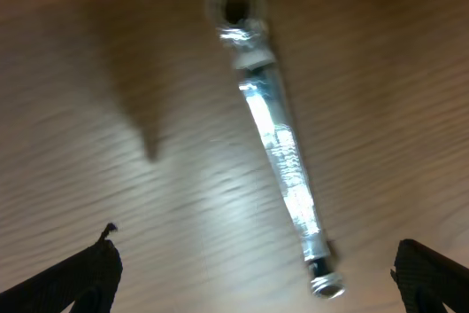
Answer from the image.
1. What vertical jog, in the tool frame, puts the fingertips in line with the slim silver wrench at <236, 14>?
75 mm up.
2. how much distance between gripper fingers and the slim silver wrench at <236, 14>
About 81 mm.
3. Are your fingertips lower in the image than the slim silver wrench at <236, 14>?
Yes.
